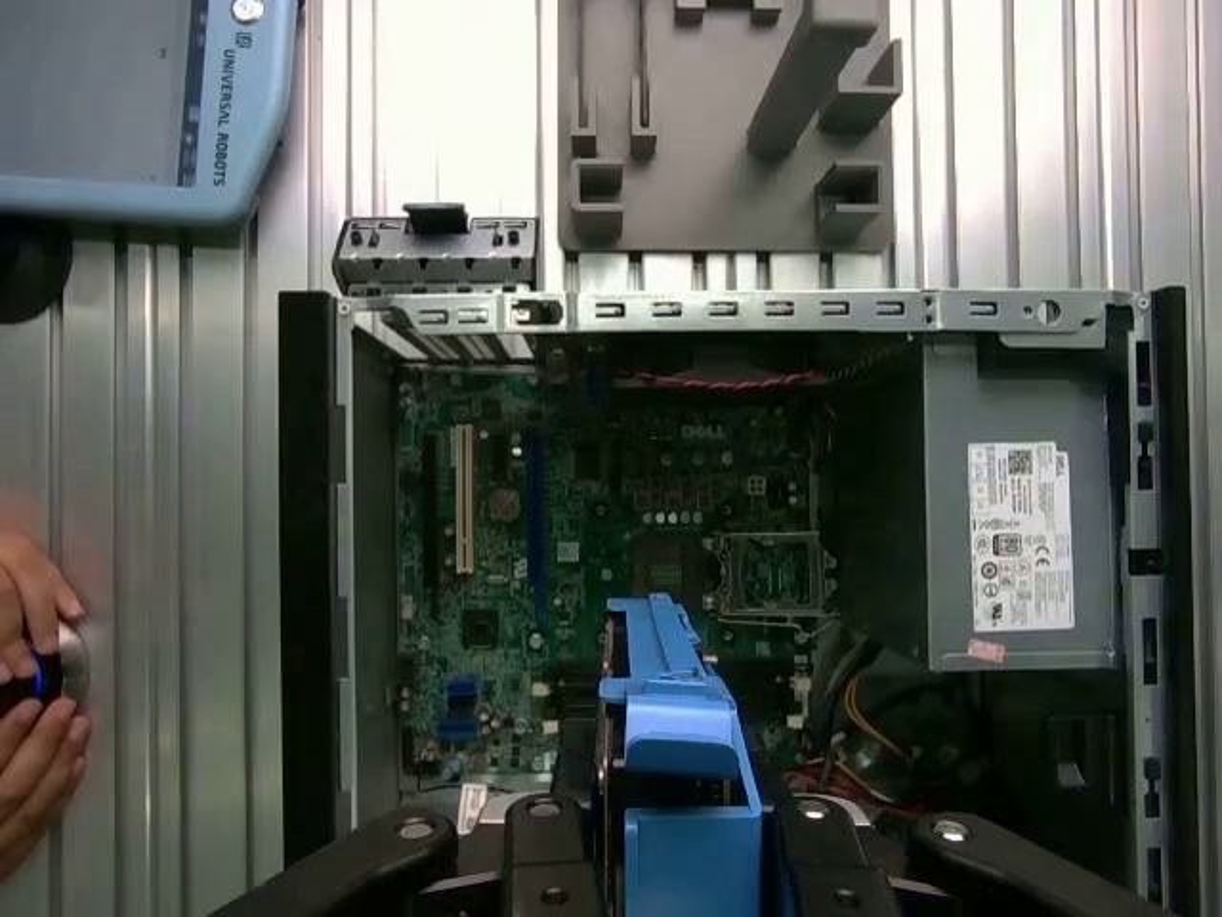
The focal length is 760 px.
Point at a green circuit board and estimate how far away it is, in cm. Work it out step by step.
Position in the image: (592, 501)
Edge pixels: (402, 575), (822, 571)
Span in pixels = √((822 - 402)² + (575 - 571)²) = 420 px
Real span ≈ 24.3 cm
Depth = focal length × real span / span in pixels = 760 × 24.3 / 420 = 44.0 cm
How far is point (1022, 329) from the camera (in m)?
0.297
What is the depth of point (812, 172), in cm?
46.6
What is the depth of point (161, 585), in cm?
45.8
